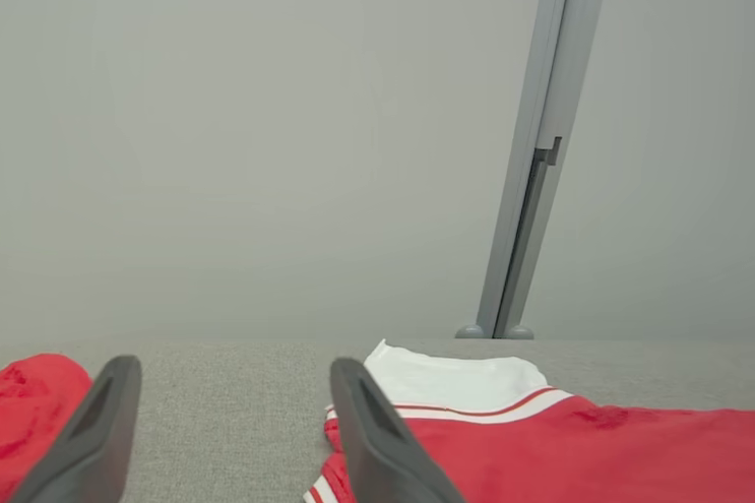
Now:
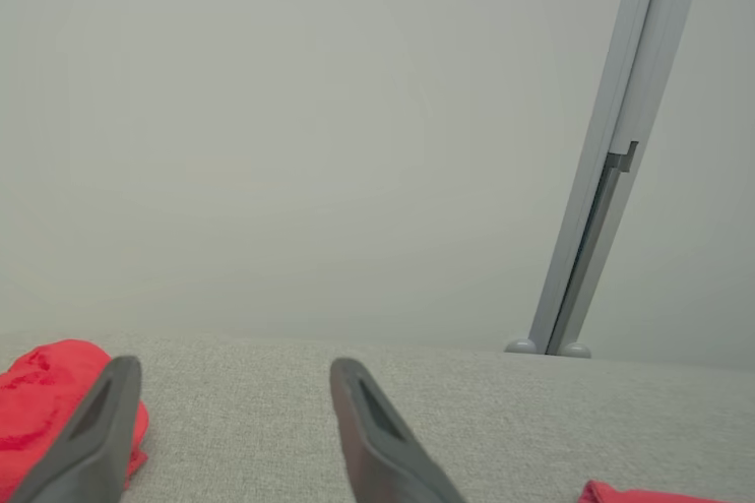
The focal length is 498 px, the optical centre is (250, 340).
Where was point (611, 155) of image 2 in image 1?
[538, 151]
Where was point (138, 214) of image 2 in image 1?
[99, 227]
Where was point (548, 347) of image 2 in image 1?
[494, 331]
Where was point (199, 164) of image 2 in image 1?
[156, 175]
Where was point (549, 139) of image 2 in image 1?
[481, 138]
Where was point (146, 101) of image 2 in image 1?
[100, 117]
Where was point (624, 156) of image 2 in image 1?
[550, 151]
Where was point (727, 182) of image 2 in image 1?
[644, 169]
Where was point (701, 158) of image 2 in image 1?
[620, 148]
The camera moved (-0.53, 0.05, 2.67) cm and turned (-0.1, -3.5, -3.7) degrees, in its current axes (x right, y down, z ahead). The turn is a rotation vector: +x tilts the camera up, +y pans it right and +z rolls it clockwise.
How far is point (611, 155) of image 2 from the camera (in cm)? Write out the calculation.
In image 1: (538, 151)
Lens distortion: too large to triangulate
Depth by eye ≈ 57.5 cm
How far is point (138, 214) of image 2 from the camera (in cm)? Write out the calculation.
In image 1: (99, 227)
Lens distortion: small
Without the rotation = (99, 227) rotated by (0.1, 3.5, 3.7) degrees = (139, 220)
Parallax in y = 220 - 214 = 6 px, too small to triangulate
Depth by eye ≈ 69.1 cm
